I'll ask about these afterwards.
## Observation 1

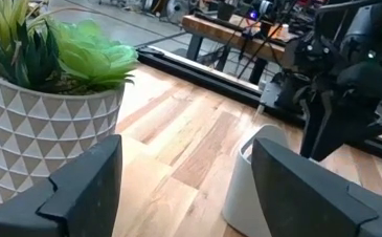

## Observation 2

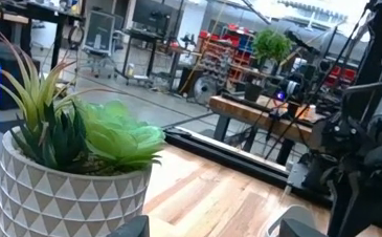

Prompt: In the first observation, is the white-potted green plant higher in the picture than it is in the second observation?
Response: Yes

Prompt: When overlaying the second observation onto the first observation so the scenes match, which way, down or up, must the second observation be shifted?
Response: Up

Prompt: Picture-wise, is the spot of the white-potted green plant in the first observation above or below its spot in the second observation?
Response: Above

